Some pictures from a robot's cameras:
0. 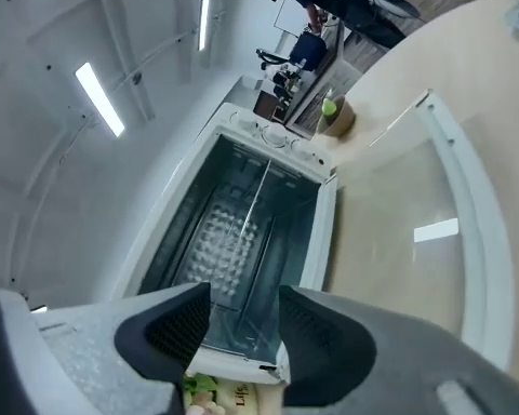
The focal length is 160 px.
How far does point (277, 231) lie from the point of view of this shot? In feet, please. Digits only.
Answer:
1.4
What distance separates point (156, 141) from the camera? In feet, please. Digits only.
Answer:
10.0
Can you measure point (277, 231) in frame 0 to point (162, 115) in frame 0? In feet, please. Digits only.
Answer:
14.0
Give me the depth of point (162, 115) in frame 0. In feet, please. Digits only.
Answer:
10.5
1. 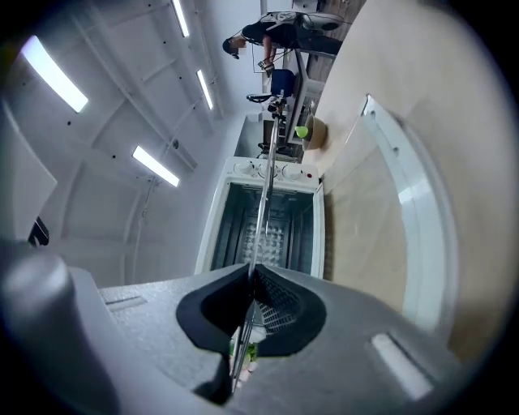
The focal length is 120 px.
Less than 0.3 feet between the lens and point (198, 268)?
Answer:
No.
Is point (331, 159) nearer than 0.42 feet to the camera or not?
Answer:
No.
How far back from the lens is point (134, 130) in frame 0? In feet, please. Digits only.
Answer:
9.3
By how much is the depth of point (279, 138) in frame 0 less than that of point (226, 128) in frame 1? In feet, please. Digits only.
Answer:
13.1
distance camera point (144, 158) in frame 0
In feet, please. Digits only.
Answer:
9.5
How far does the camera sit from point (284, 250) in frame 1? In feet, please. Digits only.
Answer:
1.5
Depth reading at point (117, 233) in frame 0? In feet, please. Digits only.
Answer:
8.0
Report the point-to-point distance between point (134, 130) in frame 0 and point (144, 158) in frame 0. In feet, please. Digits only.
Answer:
2.5
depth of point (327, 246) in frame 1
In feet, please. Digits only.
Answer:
0.8
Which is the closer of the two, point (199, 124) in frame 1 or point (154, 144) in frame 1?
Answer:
point (154, 144) in frame 1
